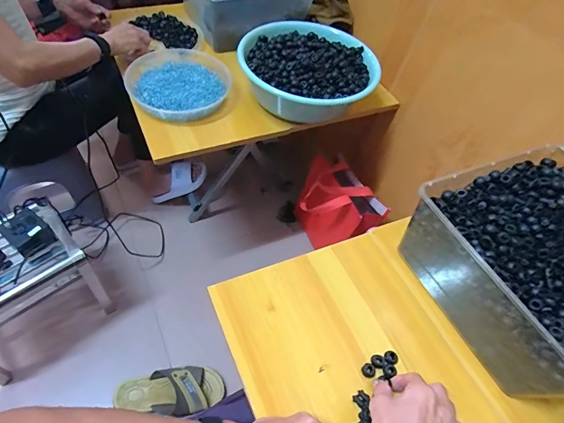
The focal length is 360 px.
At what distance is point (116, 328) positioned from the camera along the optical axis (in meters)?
0.877

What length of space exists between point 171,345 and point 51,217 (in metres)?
0.444

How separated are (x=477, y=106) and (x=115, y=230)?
924 millimetres

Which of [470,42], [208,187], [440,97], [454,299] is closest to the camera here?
[454,299]

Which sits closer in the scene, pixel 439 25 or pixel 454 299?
pixel 454 299

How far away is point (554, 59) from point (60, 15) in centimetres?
87.7

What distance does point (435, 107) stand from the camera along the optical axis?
78.2 centimetres

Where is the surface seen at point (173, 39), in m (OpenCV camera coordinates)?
(-0.259, -0.404, 0.821)

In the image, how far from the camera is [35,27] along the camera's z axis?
0.673 meters

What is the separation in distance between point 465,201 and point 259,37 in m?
0.509

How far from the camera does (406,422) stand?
383mm

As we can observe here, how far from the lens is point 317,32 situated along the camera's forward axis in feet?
2.546

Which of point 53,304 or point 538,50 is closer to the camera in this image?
point 538,50

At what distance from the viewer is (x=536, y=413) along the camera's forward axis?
50.4cm

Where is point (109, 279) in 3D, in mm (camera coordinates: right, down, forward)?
(-478, 187, 931)

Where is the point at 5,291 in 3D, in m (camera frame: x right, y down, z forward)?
(-0.516, 0.149, 0.608)

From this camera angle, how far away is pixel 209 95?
724 millimetres

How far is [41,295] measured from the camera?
2.623 feet

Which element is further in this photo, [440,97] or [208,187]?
[208,187]

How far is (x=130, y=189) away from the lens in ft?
3.374

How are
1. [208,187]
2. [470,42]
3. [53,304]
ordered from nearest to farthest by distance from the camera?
[470,42], [53,304], [208,187]

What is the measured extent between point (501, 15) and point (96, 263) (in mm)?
1017

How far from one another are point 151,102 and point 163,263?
0.504m
